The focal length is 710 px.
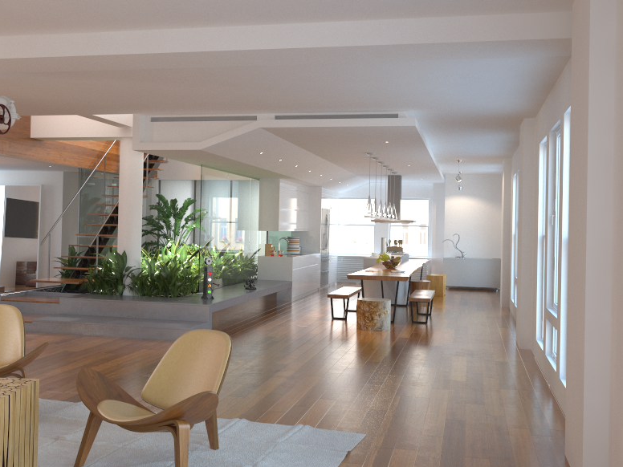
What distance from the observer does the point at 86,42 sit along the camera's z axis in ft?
17.4

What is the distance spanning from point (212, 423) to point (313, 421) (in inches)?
38.6

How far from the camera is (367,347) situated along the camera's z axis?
822cm

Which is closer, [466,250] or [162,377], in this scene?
[162,377]

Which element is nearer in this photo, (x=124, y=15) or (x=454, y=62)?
(x=124, y=15)

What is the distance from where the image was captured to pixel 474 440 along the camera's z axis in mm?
4705

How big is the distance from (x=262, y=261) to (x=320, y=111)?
562 centimetres

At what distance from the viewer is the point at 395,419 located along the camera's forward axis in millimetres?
5170

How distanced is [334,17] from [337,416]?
283 cm

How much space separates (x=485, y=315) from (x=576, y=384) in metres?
7.70

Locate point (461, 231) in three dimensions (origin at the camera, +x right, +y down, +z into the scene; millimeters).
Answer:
(3562, -50, 16974)

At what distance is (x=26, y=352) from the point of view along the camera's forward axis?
292 inches

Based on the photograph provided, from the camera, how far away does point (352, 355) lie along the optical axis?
25.2 feet

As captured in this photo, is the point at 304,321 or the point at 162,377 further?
the point at 304,321

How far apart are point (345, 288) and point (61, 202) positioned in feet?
19.5

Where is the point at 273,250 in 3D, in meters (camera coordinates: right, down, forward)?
(-0.72, 0.33, 13.51)

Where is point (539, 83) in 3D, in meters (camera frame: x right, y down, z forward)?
(2.03, -1.35, 6.35)

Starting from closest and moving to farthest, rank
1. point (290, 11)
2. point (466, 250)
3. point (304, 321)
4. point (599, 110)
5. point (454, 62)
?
point (599, 110)
point (290, 11)
point (454, 62)
point (304, 321)
point (466, 250)

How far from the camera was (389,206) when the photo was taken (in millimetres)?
13658

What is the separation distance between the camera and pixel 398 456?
170 inches

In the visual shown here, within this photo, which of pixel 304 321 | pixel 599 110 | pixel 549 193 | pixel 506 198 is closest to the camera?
pixel 599 110

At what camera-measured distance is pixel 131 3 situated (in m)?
4.58

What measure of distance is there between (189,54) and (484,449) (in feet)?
11.2
